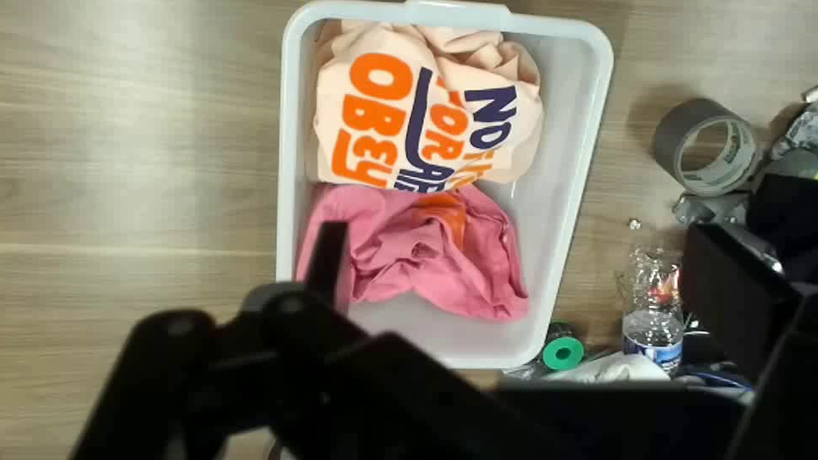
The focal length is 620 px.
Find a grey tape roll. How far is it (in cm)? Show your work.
Pixel: (698, 113)
Edges: (669, 112), (745, 181)
Apparent size = √((745 − 669)² + (181 − 112)²) = 103 px
Actual size ≈ 10.3 cm
Distance from the camera = focal length × actual size ÷ apparent size = 620 × 10.3 ÷ 103 = 62.0 cm
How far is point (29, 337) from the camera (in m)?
0.710
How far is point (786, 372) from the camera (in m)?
0.090
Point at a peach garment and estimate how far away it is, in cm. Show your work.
Pixel: (426, 90)
Edges: (317, 101), (541, 117)
Apparent size = √((541 − 317)² + (117 − 101)²) = 225 px
Actual size ≈ 20.0 cm
Distance from the camera = focal length × actual size ÷ apparent size = 620 × 20.0 ÷ 225 = 55.1 cm
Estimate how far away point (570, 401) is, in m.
0.093
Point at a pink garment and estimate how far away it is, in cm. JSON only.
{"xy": [430, 241], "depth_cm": 61.8}
